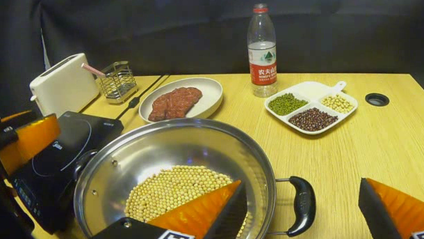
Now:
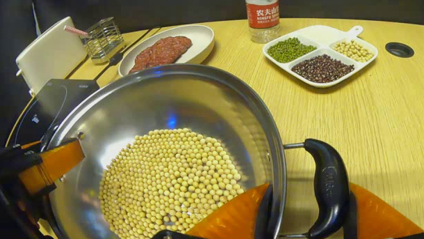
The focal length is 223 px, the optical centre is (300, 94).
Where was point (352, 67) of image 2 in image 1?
[336, 117]
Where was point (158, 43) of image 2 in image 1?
[173, 92]
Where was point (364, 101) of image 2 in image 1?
[346, 144]
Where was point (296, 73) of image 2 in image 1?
[292, 123]
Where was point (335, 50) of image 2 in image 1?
[323, 104]
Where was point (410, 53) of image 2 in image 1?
[386, 101]
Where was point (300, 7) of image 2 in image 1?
[294, 62]
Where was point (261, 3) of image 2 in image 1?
[262, 63]
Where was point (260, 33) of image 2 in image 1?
[261, 88]
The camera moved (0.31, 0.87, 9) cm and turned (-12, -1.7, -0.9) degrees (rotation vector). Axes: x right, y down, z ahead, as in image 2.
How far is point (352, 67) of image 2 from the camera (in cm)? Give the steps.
Same point in image 1: (336, 117)
Lens distortion: too large to triangulate
Depth by eye ≈ 32.0 cm
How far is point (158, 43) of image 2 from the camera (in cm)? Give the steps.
Same point in image 1: (173, 92)
Lens distortion: too large to triangulate
Depth by eye ≈ 37.9 cm
